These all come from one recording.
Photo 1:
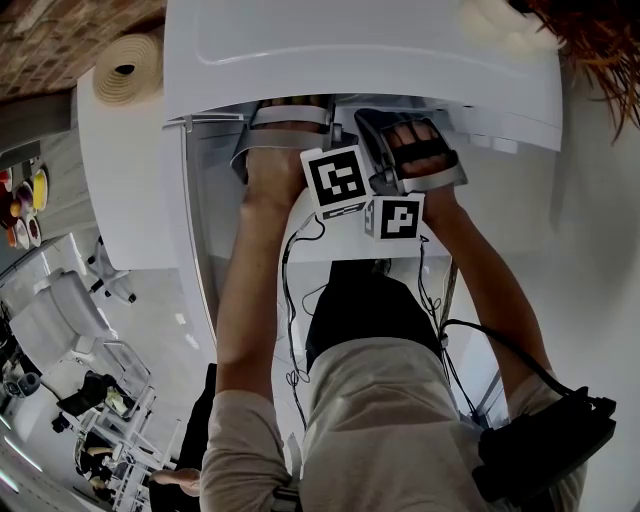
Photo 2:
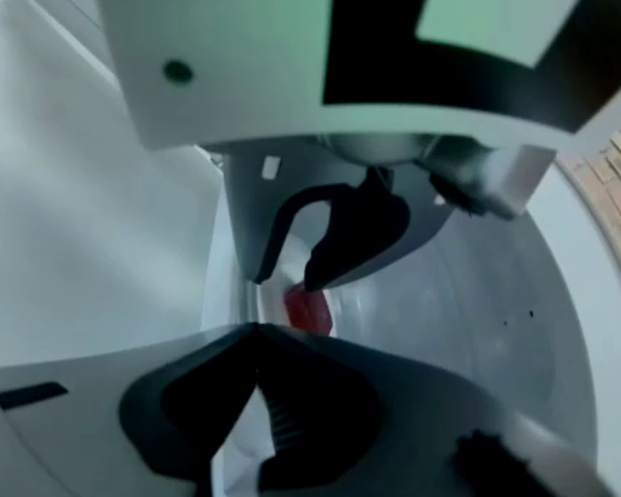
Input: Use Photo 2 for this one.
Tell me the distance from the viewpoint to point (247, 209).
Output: 3 inches
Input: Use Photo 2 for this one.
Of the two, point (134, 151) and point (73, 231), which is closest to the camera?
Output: Point (73, 231)
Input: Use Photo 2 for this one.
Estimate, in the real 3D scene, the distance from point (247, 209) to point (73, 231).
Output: 4 inches
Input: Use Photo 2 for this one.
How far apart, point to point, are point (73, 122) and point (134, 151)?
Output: 2 inches
